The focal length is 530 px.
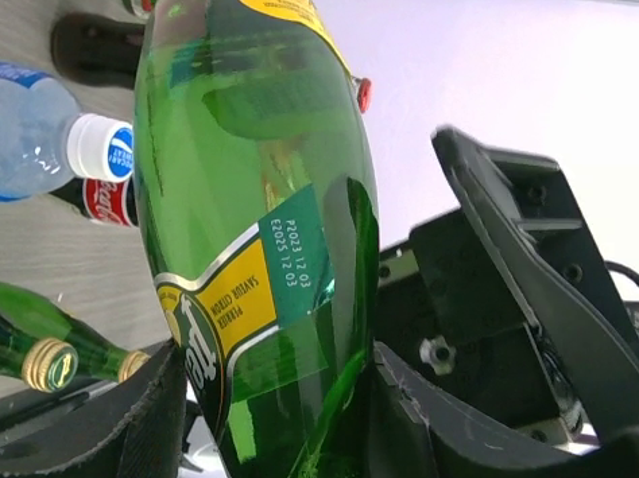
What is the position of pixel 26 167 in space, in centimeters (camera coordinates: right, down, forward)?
(-14.3, -3.5, 25.1)

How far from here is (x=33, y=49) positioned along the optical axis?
17.42 inches

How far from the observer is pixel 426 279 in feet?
0.70

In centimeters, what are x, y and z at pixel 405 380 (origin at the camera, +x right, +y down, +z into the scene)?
(1.8, 3.0, 11.1)

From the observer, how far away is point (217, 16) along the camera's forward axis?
0.424 ft

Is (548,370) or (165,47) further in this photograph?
(548,370)

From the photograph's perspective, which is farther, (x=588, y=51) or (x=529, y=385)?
(x=588, y=51)

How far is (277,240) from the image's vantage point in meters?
0.12

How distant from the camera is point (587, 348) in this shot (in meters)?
0.16

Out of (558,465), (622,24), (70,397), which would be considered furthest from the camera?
(622,24)

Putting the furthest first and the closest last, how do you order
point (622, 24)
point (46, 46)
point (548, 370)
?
1. point (622, 24)
2. point (46, 46)
3. point (548, 370)

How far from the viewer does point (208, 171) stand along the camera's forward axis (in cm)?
11.8

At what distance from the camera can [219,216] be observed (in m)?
0.12

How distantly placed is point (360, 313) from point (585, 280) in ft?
0.33

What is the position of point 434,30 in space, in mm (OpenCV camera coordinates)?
(194, -352, 917)

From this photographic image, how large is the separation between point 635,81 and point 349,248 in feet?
3.00

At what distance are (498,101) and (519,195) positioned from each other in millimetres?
776

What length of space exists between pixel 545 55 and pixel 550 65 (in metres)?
0.02

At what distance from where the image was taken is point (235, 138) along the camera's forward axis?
0.389 feet

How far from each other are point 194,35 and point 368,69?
0.86m

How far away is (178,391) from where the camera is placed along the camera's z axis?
0.378 feet

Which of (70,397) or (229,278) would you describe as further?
(70,397)

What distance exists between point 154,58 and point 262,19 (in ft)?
0.09
